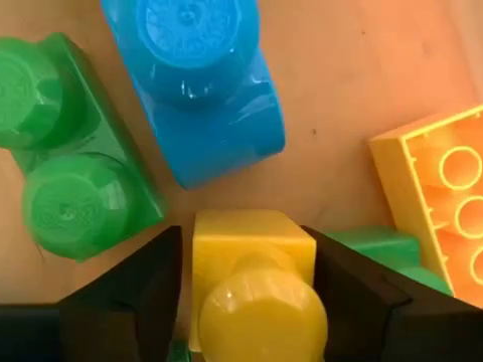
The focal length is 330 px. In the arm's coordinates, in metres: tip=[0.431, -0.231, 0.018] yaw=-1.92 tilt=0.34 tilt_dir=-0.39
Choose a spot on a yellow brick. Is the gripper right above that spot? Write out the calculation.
Yellow brick: pixel (254, 263)
Going straight down, the gripper lands at: (236, 237)
Offset right in the image ≈ -0.001 m
Offset up in the image ≈ 0.002 m
Image right, in the arm's axes = (cos(yaw), sin(yaw)) = (cos(-1.92), sin(-1.92)) = (-0.342, -0.940)
Image up, in the arm's axes = (-sin(yaw), cos(yaw)) = (0.940, -0.342)
Move = offset right × image right + offset up × image up = -0.001 × (-0.342, -0.940) + 0.002 × (0.940, -0.342) = (0.002, 0.000) m
New position = tip + move = (0.431, -0.231) + (0.002, 0.000) = (0.433, -0.231) m
Length of the move = √(0.002² + 0.000²) = 0.002 m
Lined up (within 0.02 m)? 0.002 < 0.02, so yes
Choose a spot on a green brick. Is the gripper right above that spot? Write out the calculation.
Green brick: pixel (54, 160)
Going straight down, the gripper lands at: (236, 237)
Offset right in the image ≈ -0.048 m
Offset up in the image ≈ 0.025 m
Image right, in the arm's axes = (cos(yaw), sin(yaw)) = (cos(-1.92), sin(-1.92)) = (-0.342, -0.940)
Image up, in the arm's axes = (-sin(yaw), cos(yaw)) = (0.940, -0.342)
Move = offset right × image right + offset up × image up = -0.048 × (-0.342, -0.940) + 0.025 × (0.940, -0.342) = (0.040, 0.037) m
New position = tip + move = (0.431, -0.231) + (0.040, 0.037) = (0.471, -0.194) m
Length of the move = √(0.040² + 0.037²) = 0.054 m
Lined up (within 0.02 m)? 0.054 ≥ 0.02, so no
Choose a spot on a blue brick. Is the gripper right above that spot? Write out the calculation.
Blue brick: pixel (199, 85)
Going straight down, the gripper lands at: (236, 237)
Offset right in the image ≈ -0.013 m
Offset up in the image ≈ 0.038 m
Image right, in the arm's axes = (cos(yaw), sin(yaw)) = (cos(-1.92), sin(-1.92)) = (-0.342, -0.940)
Image up, in the arm's axes = (-sin(yaw), cos(yaw)) = (0.940, -0.342)
Move = offset right × image right + offset up × image up = -0.013 × (-0.342, -0.940) + 0.038 × (0.940, -0.342) = (0.040, -0.001) m
New position = tip + move = (0.431, -0.231) + (0.040, -0.001) = (0.471, -0.232) m
Length of the move = √(0.040² + (-0.001)²) = 0.040 m
Lined up (within 0.02 m)? 0.040 ≥ 0.02, so no
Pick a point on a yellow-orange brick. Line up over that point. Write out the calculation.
Yellow-orange brick: pixel (456, 191)
Going straight down, the gripper lands at: (236, 237)
Offset right in the image ≈ 0.065 m
Offset up in the image ≈ 0.016 m
Image right, in the arm's axes = (cos(yaw), sin(yaw)) = (cos(-1.92), sin(-1.92)) = (-0.342, -0.940)
Image up, in the arm's axes = (-sin(yaw), cos(yaw)) = (0.940, -0.342)
Move = offset right × image right + offset up × image up = 0.065 × (-0.342, -0.940) + 0.016 × (0.940, -0.342) = (-0.007, -0.067) m
New position = tip + move = (0.431, -0.231) + (-0.007, -0.067) = (0.424, -0.298) m
Length of the move = √((-0.007)² + (-0.067)²) = 0.067 m
Lined up before moving (within 0.02 m)? 0.067 ≥ 0.02, so no
